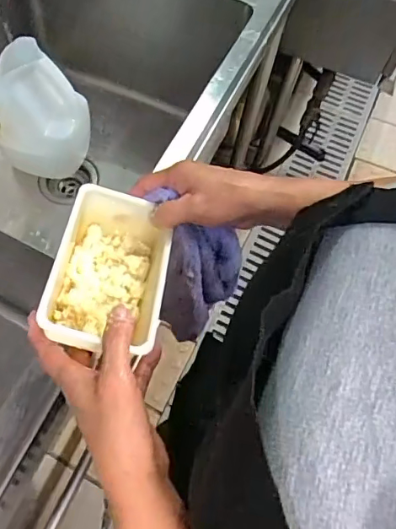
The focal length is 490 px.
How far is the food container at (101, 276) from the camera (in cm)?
43.0
